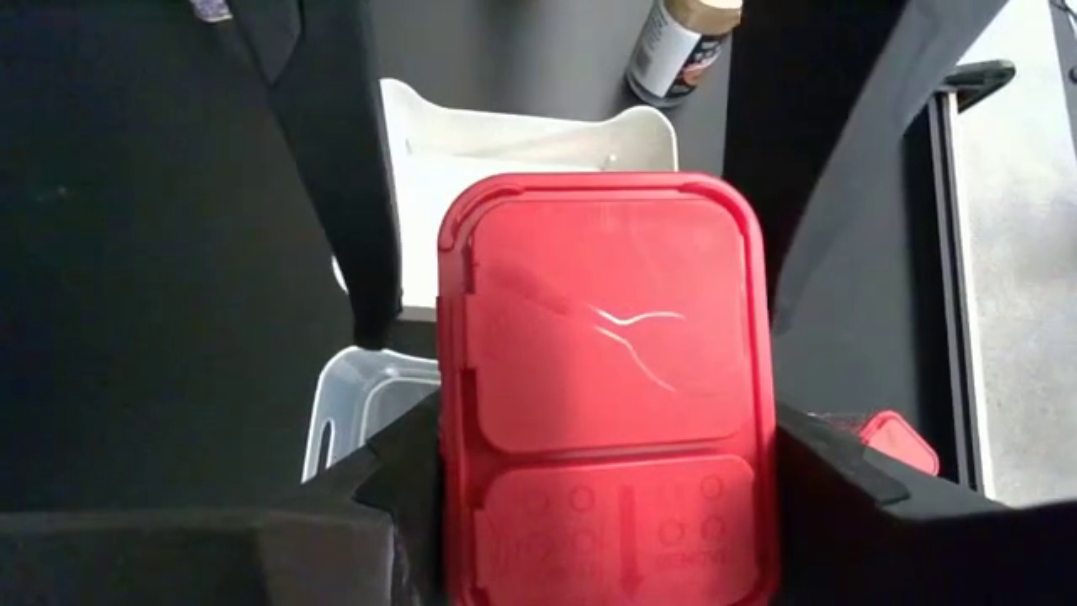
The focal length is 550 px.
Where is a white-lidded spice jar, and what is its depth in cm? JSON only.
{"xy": [690, 26], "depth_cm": 34.7}
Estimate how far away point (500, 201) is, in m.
0.078
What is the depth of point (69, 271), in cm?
35.3
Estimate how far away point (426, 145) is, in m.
0.391
